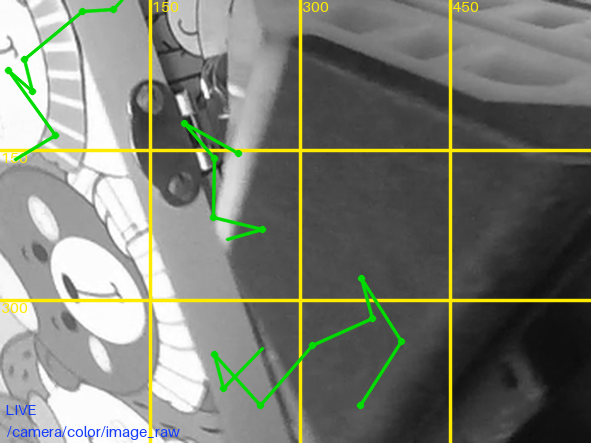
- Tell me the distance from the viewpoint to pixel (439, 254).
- The estimated depth of pixel (439, 254) from the camera is 61 mm.
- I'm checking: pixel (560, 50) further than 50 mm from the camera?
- Yes
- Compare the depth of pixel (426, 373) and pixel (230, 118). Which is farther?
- Of pixel (426, 373) and pixel (230, 118), the one with the larger depth is pixel (230, 118).
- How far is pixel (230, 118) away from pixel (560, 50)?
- The straight-line distance between pixel (230, 118) and pixel (560, 50) is 44 mm.
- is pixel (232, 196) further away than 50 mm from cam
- Yes
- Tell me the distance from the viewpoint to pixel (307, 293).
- Pixel (307, 293) is at a depth of 81 mm.
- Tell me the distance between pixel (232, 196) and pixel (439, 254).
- The estimated distance from pixel (439, 254) to pixel (232, 196) is 35 mm.
